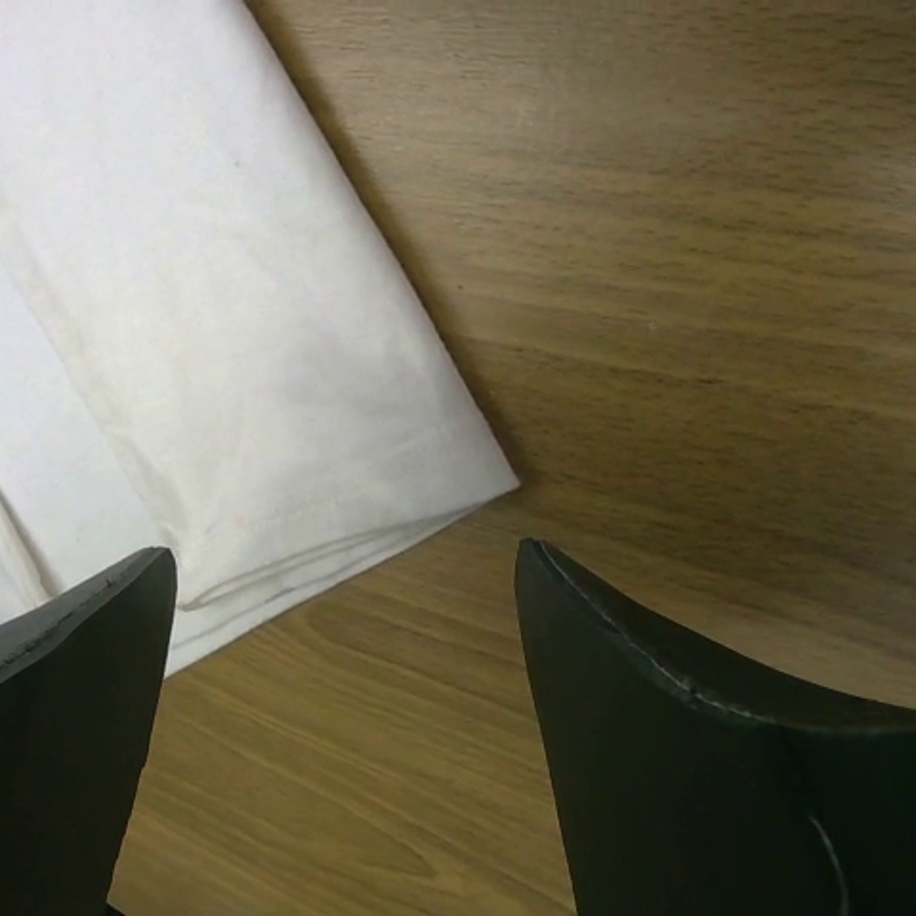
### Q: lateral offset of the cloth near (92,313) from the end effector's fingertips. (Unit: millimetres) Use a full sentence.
In the left-right direction, the cloth near (92,313) is displaced from the claw by 74 millimetres to the left.

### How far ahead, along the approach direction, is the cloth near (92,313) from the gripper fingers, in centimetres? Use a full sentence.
For the fingertips to be even with the cloth near (92,313), the arm must advance 9.2 centimetres.

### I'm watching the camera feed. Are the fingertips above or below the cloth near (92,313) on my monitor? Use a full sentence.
The fingertips appear below the cloth near (92,313) in the picture.

